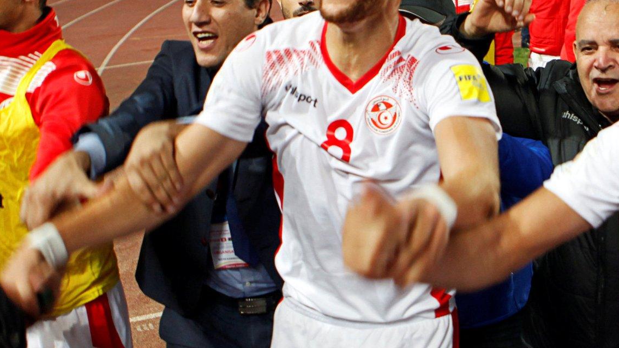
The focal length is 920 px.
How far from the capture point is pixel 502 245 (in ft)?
7.34

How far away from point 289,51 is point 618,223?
1.20 m

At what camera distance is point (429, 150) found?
266 centimetres

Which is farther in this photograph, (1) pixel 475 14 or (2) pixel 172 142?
(1) pixel 475 14

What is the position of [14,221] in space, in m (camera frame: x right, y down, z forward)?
(-1.06, 0.17, 3.41)

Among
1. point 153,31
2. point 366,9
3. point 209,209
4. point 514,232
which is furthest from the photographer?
point 153,31

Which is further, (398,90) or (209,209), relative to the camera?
(209,209)

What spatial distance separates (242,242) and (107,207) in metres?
0.91

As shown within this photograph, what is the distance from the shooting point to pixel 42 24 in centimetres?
348

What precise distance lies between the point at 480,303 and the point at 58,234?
1630mm

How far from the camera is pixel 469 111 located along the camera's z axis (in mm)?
2460

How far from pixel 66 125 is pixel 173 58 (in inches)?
24.1

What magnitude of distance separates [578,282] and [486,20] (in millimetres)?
944

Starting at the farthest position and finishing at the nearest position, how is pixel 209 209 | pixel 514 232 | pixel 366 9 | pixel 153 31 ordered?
1. pixel 153 31
2. pixel 209 209
3. pixel 366 9
4. pixel 514 232

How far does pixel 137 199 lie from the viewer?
2.49 m

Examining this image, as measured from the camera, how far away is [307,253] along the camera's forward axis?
2865 mm

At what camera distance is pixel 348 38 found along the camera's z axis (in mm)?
2751

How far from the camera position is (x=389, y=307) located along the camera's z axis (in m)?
2.78

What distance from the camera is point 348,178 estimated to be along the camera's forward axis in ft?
8.88

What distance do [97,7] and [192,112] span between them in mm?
17999

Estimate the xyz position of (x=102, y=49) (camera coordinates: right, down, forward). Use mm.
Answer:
(-3548, -2150, 16003)

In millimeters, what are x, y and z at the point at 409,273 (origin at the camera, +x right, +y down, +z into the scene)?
(197, 196, 1800)

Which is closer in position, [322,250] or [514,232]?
[514,232]
